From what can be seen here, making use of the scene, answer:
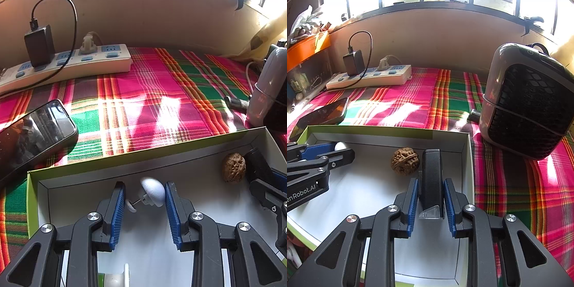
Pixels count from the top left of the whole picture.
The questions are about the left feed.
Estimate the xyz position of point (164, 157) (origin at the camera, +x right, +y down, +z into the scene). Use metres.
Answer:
(0.017, 0.011, 0.127)

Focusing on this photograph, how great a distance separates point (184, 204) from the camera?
89 mm

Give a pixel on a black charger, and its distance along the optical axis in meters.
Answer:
(62, 66), 0.195 meters

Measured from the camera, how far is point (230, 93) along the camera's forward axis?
243 millimetres

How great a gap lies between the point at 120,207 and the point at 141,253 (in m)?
0.047

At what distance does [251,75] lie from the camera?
0.322 metres

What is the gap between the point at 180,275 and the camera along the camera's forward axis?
0.090 metres

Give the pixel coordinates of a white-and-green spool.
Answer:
(115, 283)

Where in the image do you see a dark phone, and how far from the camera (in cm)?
[21,143], 13.1 cm

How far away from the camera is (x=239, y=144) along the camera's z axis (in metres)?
0.157

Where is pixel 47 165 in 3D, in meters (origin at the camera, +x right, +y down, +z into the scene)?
(-0.095, 0.021, 0.133)

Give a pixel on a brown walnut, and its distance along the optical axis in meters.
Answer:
[234,168], 0.125 meters

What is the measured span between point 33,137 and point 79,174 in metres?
0.078

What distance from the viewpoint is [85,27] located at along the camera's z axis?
0.277 meters

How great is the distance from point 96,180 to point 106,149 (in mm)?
34

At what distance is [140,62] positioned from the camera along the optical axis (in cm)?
26.5

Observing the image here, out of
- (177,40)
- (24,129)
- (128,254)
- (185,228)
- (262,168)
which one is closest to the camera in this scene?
(185,228)

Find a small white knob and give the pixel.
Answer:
(152,191)

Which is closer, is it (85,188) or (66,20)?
(85,188)

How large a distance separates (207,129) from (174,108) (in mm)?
50

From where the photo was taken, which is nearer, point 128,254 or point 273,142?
point 128,254

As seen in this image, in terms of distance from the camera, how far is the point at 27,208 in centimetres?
7.6
